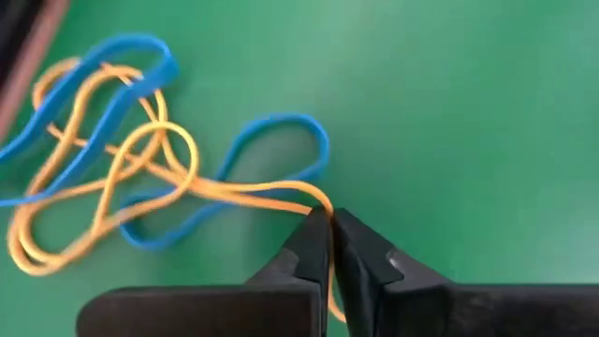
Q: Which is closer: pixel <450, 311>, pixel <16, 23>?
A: Pixel <450, 311>
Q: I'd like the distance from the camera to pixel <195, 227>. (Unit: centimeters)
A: 10.7 centimeters
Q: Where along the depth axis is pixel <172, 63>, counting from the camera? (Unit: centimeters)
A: 10.7 centimeters
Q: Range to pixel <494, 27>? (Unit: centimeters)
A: 11.4 centimeters
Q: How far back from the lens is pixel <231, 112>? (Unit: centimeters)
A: 10.9 centimeters
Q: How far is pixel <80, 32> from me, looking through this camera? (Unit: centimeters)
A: 10.9 centimeters
